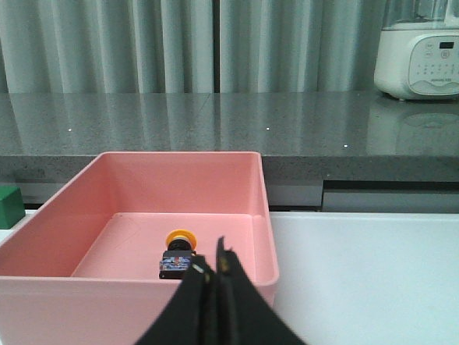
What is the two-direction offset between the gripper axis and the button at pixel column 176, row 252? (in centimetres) 4.0 centimetres left / 16.4 centimetres down
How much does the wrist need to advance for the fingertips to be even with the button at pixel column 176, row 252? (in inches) approximately 11.3 inches
